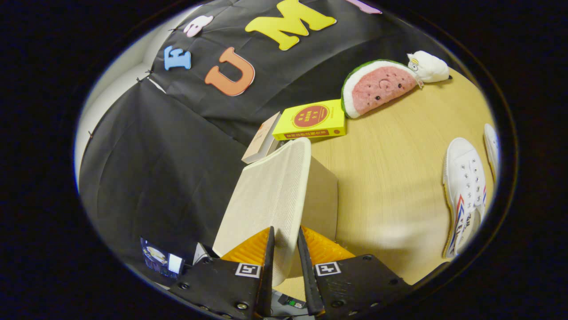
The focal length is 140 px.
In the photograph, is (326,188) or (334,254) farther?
(326,188)

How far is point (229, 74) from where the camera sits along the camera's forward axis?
2.124 ft

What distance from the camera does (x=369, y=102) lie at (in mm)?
321

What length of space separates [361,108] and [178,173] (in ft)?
3.582

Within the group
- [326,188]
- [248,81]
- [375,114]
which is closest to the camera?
[326,188]

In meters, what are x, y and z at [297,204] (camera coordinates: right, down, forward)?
(0.010, 0.047, 0.138)

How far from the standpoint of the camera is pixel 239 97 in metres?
0.785

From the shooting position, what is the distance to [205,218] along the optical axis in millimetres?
816

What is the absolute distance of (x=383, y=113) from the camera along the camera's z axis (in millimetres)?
335

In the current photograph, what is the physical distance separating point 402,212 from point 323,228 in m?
0.146

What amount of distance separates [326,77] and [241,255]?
0.755 m

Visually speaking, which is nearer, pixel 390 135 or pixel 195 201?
pixel 390 135

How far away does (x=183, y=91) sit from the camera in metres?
0.789

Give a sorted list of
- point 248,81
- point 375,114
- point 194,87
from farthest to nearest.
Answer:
point 194,87 → point 248,81 → point 375,114

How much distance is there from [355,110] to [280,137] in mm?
293

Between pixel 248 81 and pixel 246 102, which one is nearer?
pixel 248 81

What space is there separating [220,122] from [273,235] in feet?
3.627

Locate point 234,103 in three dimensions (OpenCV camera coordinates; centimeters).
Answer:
(-35.6, -45.3, 83.6)

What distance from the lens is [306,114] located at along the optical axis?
49.6 centimetres

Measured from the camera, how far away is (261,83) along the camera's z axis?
0.672 meters

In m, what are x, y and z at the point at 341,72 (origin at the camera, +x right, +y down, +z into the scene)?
(0.247, -0.485, 0.502)

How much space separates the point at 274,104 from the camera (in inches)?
30.45

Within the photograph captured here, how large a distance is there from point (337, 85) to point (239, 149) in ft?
2.827
